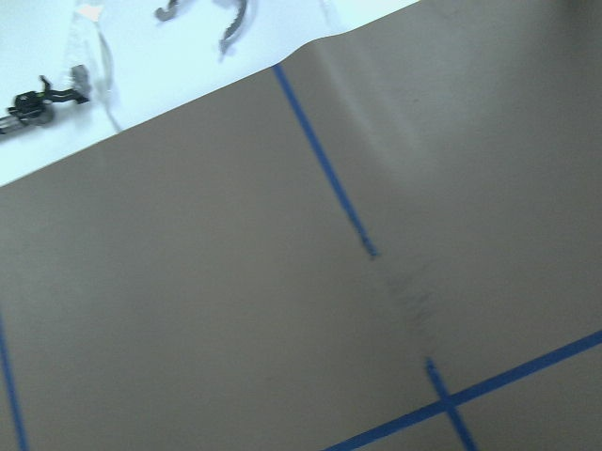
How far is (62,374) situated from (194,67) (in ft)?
1.275

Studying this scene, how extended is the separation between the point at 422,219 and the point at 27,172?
47.2 cm

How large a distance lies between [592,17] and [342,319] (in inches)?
17.11

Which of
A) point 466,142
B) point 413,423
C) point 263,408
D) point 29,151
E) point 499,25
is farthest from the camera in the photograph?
point 29,151

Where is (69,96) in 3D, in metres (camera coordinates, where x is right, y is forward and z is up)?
(-0.296, 0.556, 0.168)

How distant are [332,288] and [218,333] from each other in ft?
0.411

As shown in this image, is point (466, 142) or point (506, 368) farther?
point (466, 142)

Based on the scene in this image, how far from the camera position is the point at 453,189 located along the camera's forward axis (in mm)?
454

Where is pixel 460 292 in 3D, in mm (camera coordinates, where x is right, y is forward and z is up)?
(155, 426, -63)

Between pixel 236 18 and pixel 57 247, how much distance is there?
0.362m

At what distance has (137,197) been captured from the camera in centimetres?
50.5

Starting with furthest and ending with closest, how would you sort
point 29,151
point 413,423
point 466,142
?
point 29,151, point 466,142, point 413,423

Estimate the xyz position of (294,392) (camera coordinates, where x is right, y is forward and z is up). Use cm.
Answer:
(-0.6, 42.4, -15.9)

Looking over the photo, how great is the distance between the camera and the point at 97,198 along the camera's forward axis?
51.4cm

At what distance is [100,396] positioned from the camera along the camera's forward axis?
1.475 feet

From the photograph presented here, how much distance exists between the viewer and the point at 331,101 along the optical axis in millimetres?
498

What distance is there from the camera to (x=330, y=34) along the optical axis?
530 millimetres

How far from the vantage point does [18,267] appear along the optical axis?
50.1 centimetres

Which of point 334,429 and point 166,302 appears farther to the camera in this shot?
point 166,302

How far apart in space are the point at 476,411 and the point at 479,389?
0.73 inches

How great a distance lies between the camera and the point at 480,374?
1.321 feet

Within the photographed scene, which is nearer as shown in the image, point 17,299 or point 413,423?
point 413,423

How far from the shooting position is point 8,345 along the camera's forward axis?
1.545 ft
